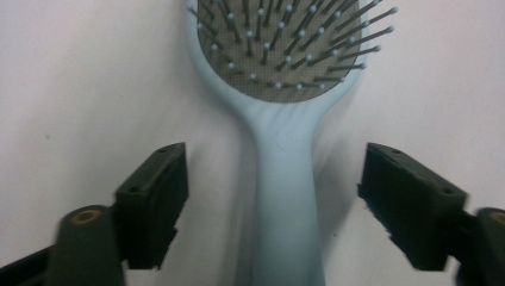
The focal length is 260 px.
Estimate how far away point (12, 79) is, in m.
0.108
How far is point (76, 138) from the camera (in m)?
0.107
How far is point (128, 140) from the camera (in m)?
0.109
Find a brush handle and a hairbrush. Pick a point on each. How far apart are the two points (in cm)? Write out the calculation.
Brush handle: at (288, 261), depth ≈ 8.5 cm
Hairbrush: at (279, 50), depth ≈ 9.3 cm
Difference across the image ≈ 7.2 cm
Depth difference = 9.3 - 8.5 = 0.8 cm
Distance = √(difference across the image² + depth difference²) = √(7.2² + 0.8²) = 7.2 cm
